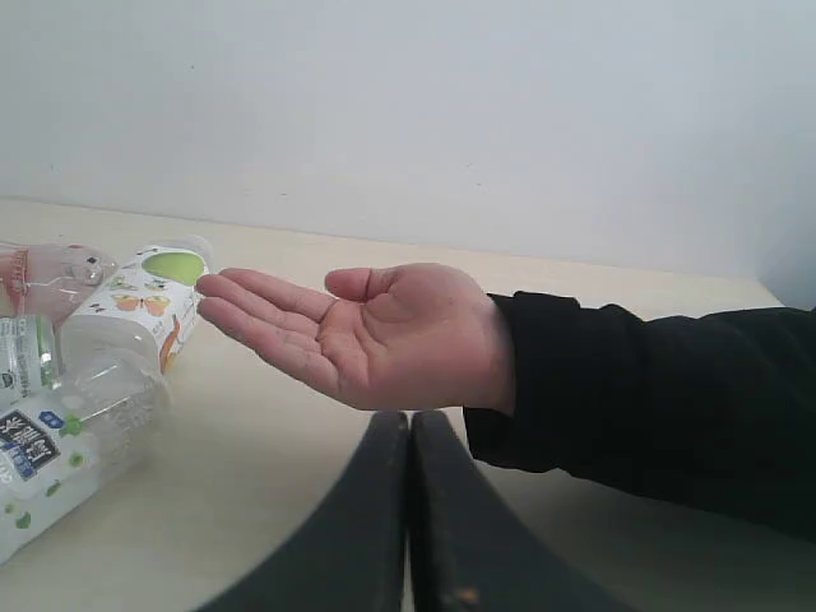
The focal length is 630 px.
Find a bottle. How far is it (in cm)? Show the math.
Location: (69, 439)
Edges: (27, 399), (96, 491)
Size in the image = sqrt((96 - 27)^2 + (491 - 399)^2) = 115 px
True size ≈ 6.2 cm
Depth = focal length * true size / size in the image = 630 * 6.2 / 115 = 34.0 cm
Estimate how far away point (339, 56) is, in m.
0.613
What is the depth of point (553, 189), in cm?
67.8
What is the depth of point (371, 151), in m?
0.661
